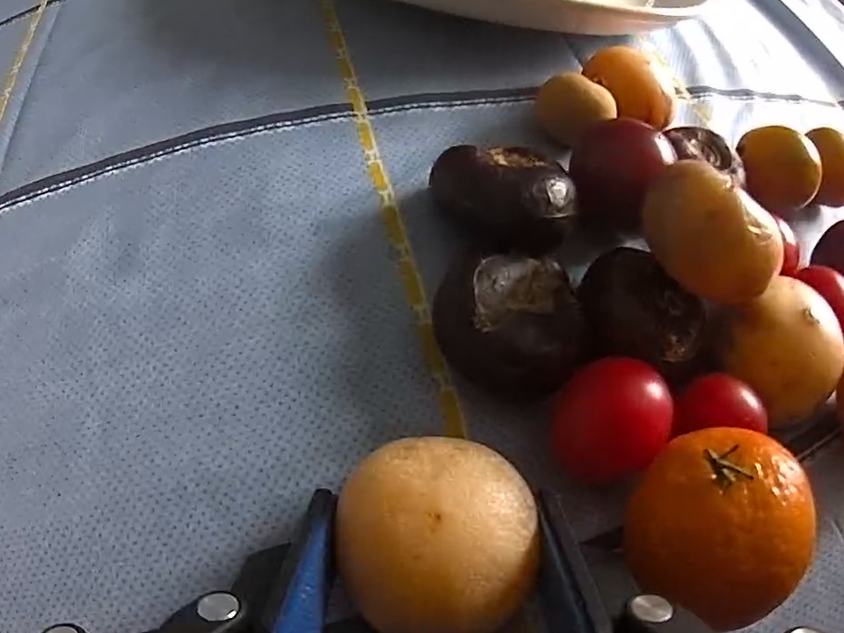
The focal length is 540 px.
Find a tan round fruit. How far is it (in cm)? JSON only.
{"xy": [438, 518], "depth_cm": 9.6}
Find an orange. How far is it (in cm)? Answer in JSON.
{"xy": [721, 514], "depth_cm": 9.0}
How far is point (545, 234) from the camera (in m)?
0.139
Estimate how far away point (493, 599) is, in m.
0.093
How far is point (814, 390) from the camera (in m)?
0.124
